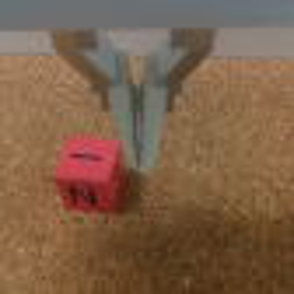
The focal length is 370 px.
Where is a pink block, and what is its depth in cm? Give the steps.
Location: (89, 173)
Edge pixels: (89, 138), (89, 208)
Apparent size = 208 − 138 = 70 px
Actual size ≈ 4.4 cm
Distance = focal length × actual size / apparent size = 370 × 4.4 / 70 = 23.3 cm
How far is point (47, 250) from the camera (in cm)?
22.7
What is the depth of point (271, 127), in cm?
28.8
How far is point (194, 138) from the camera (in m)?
0.28
